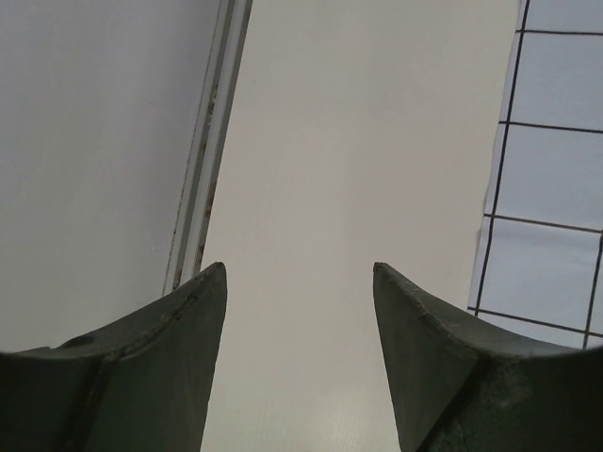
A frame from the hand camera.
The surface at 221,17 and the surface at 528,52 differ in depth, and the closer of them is the surface at 528,52.
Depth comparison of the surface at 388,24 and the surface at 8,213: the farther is the surface at 388,24.
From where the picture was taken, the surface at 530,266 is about 30 cm away.
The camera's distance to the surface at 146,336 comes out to 8 cm.
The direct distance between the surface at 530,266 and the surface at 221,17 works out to 42 cm.
